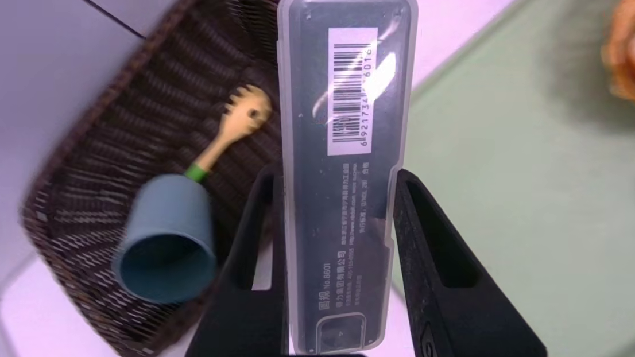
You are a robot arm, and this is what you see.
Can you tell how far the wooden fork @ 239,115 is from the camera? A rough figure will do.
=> 14 in.
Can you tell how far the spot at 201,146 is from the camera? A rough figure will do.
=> 16 in.
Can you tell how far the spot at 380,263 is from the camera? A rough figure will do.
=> 6 in.
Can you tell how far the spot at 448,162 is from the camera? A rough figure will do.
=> 13 in.
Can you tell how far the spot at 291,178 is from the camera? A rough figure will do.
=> 5 in.
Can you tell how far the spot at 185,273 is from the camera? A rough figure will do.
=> 13 in.
